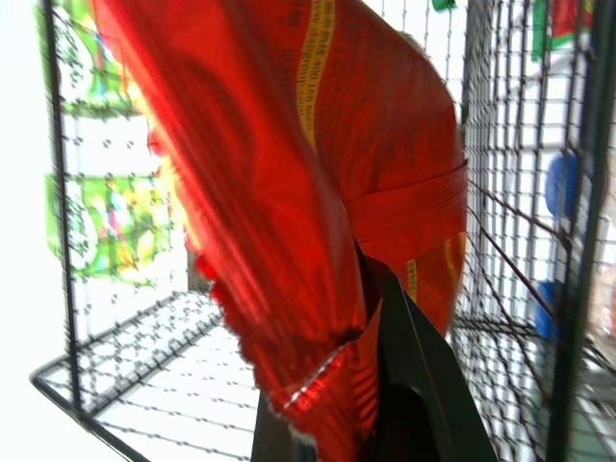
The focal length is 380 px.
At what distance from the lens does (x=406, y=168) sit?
0.124 meters

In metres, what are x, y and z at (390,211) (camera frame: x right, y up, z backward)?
(0.026, 0.006, -0.118)

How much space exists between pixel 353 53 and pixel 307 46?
1.7cm

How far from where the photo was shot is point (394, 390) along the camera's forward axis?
2.47 inches

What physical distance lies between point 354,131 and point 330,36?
0.025 metres

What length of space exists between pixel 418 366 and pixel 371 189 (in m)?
0.059

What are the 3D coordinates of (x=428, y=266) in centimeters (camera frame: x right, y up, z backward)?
(4.3, -1.2, -13.3)

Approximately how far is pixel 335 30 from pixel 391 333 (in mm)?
68

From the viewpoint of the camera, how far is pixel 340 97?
9.6 cm

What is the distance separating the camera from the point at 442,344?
0.070 metres

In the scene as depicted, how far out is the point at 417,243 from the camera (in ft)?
0.419

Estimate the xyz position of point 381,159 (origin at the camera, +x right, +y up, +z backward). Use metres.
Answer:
(0.022, 0.022, -0.114)

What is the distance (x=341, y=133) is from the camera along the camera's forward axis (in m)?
0.099

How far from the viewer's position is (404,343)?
0.067 metres

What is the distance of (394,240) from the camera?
0.119 metres

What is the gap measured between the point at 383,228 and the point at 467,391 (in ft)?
0.194

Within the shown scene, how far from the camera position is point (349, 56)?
94 mm

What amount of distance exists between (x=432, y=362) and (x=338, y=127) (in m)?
0.061
